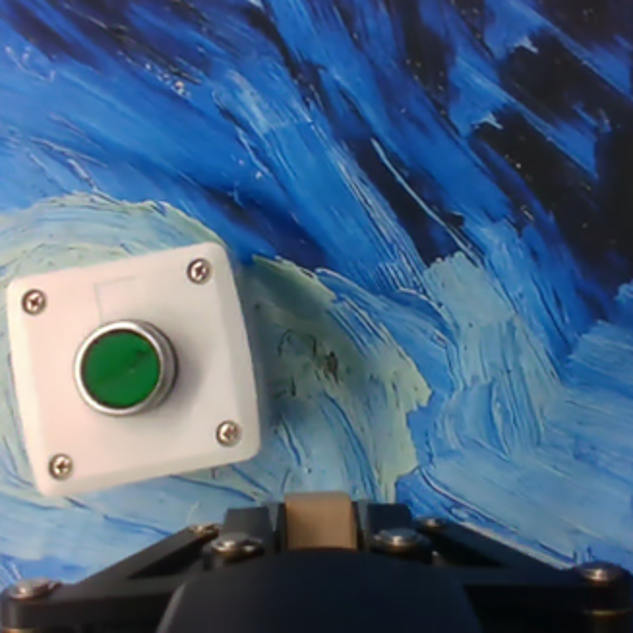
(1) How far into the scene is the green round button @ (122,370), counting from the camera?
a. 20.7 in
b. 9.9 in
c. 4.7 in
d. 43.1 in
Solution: b
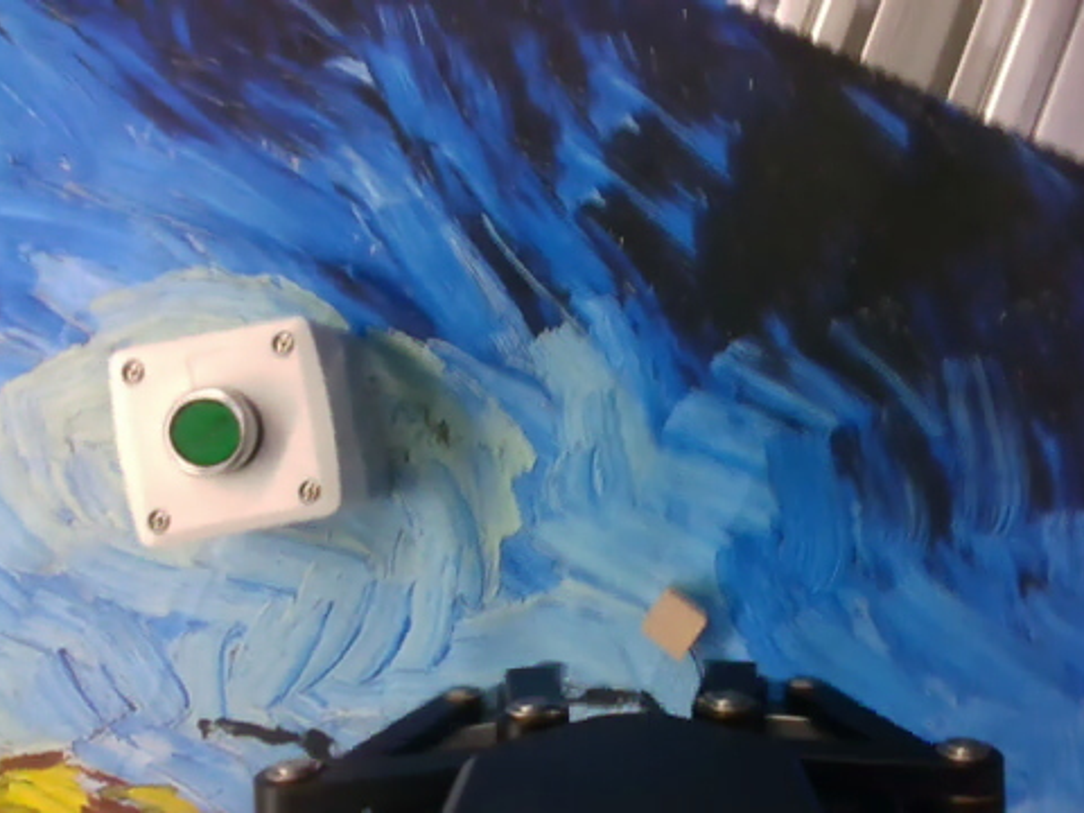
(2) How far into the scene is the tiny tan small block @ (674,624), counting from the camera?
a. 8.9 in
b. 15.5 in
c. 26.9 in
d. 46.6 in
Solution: b
